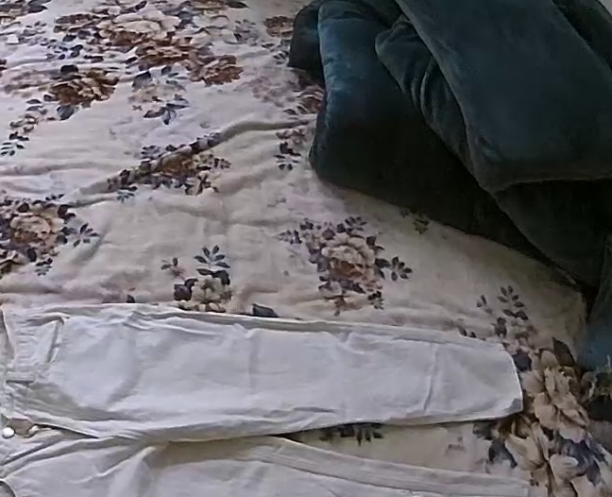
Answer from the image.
The surface at (425, 28) lies at roughly 46.1 inches from the camera.
As far as I can tell, the surface at (361, 395) is 33.9 inches from the camera.
The surface at (609, 219) lies at roughly 40.4 inches from the camera.
